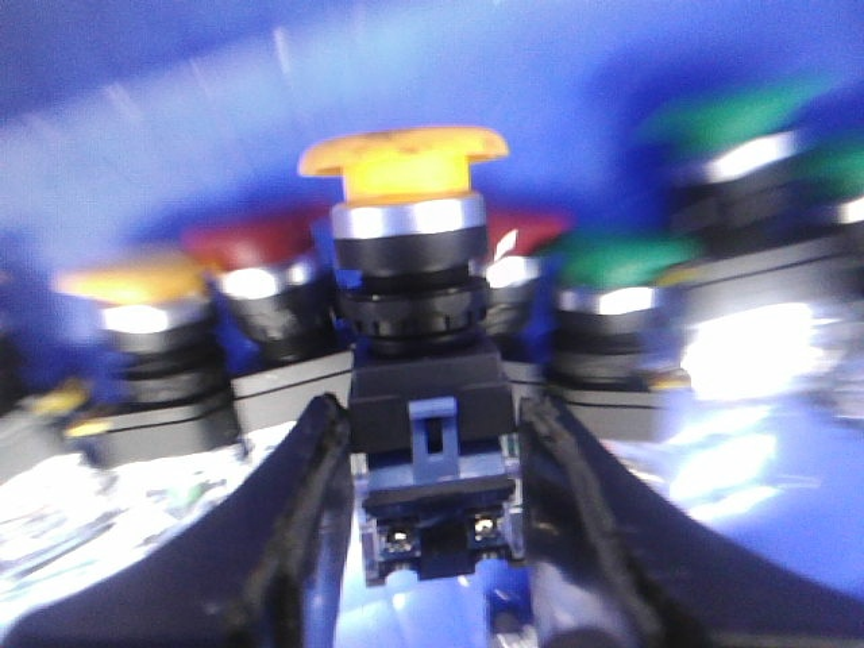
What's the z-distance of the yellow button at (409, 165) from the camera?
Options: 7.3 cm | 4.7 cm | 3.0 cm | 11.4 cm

11.4 cm

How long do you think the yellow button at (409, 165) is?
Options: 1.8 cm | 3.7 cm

3.7 cm

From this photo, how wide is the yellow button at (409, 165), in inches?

0.5 in.

